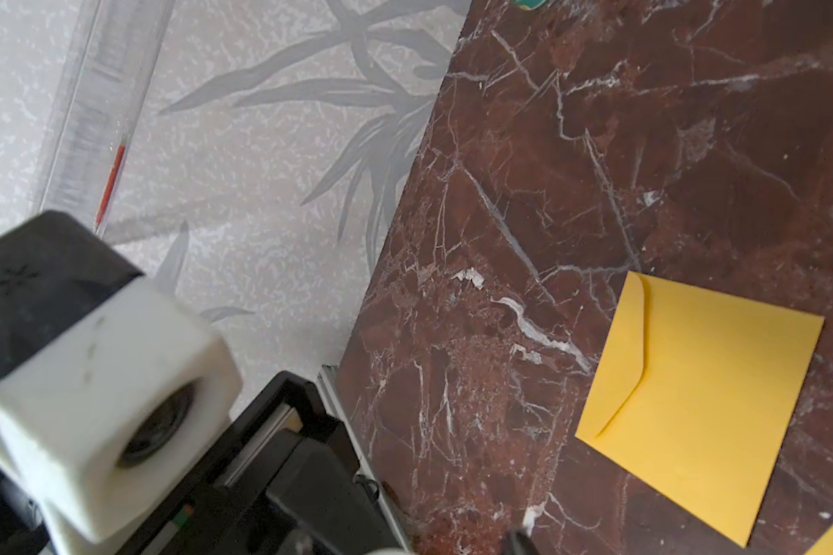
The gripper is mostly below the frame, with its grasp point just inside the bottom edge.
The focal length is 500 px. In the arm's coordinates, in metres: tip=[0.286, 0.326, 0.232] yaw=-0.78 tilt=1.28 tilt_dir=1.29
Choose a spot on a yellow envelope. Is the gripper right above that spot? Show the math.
Yellow envelope: pixel (690, 403)
Where the gripper would land: (405, 550)
Offset right in the image ≈ -0.057 m (measured in the arm's xy plane; from this camera angle, the point appears right of the landing spot)
Offset up in the image ≈ 0.076 m
Image right, in the arm's axes = (cos(yaw), sin(yaw)) = (cos(-0.78), sin(-0.78)) = (0.711, -0.703)
Image up, in the arm's axes = (-sin(yaw), cos(yaw)) = (0.703, 0.711)
Move = offset right × image right + offset up × image up = -0.057 × (0.711, -0.703) + 0.076 × (0.703, 0.711) = (0.013, 0.094) m
Goal = tip + move = (0.286, 0.326) + (0.013, 0.094) = (0.299, 0.420) m
Distance to move = √(0.013² + 0.094²) = 0.095 m
Lined up (within 0.02 m)? 0.095 ≥ 0.02, so no
